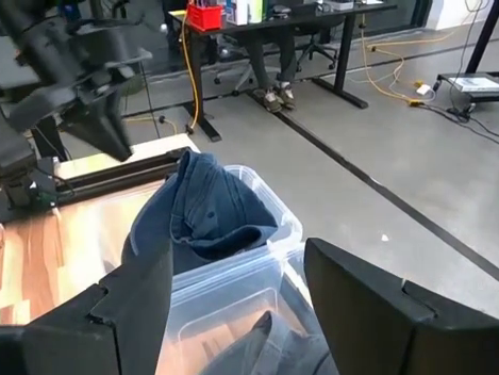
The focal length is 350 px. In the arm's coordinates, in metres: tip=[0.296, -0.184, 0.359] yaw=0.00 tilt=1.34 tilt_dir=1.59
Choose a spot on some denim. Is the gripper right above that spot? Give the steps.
Denim: pixel (203, 219)
Where the gripper would land: below the picture
Gap right in the picture ≈ -0.033 m
Gap up in the picture ≈ 0.263 m
Picture right, in the arm's axes = (cos(yaw), sin(yaw)) = (cos(0.00), sin(0.00)) = (1.000, 0.000)
Picture up, in the arm's axes = (-sin(yaw), cos(yaw)) = (0.000, 1.000)
Move = gap right × picture right + gap up × picture up = -0.033 × (1.000, 0.000) + 0.263 × (0.000, 1.000) = (-0.033, 0.263) m
New position = tip + move = (0.296, -0.184) + (-0.033, 0.263) = (0.263, 0.079) m
Length of the move = √((-0.033)² + 0.263²) = 0.265 m
Lined up (within 0.02 m)? 0.265 ≥ 0.02, so no
